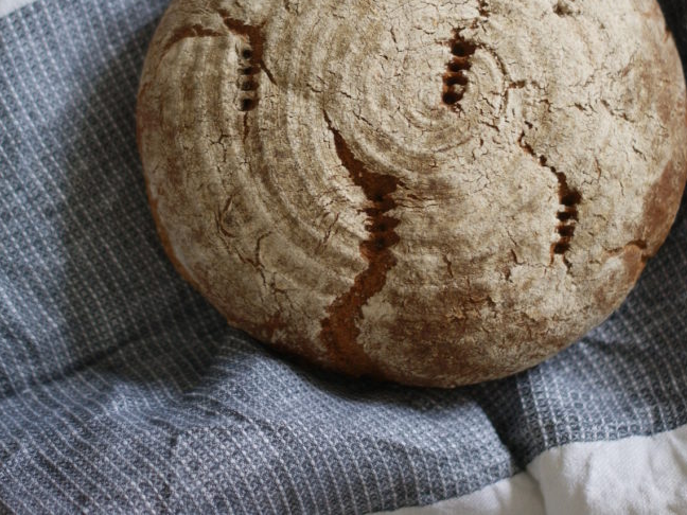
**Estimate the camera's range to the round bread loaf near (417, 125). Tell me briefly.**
Looking through the camera, the round bread loaf near (417, 125) is about 45.0 cm away.

